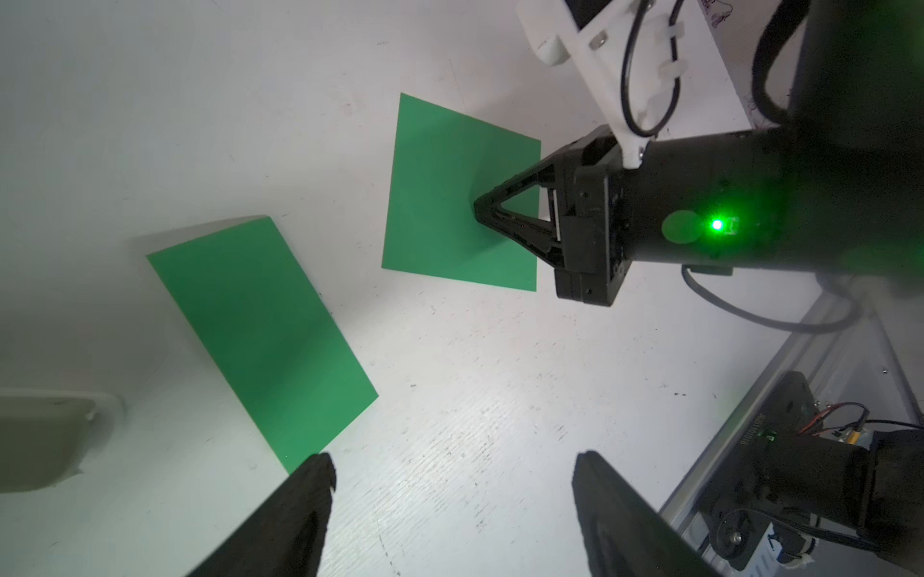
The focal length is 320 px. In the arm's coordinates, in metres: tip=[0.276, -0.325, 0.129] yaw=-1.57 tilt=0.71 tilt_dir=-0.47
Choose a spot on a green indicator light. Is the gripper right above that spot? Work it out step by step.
Green indicator light: pixel (718, 225)
Going straight down, the gripper lands at: (390, 399)
Offset right in the image ≈ 0.115 m
Offset up in the image ≈ 0.079 m
Image right, in the arm's axes = (cos(yaw), sin(yaw)) = (cos(-1.57), sin(-1.57)) = (0.001, -1.000)
Image up, in the arm's axes = (-sin(yaw), cos(yaw)) = (1.000, 0.001)
Move = offset right * image right + offset up * image up = 0.115 * (0.001, -1.000) + 0.079 * (1.000, 0.001) = (0.079, -0.115) m
New position = tip + move = (0.276, -0.325) + (0.079, -0.115) = (0.355, -0.440) m
Length of the move = sqrt(0.079^2 + (-0.115)^2) = 0.140 m
Lined up (within 0.02 m)? 0.140 >= 0.02, so no
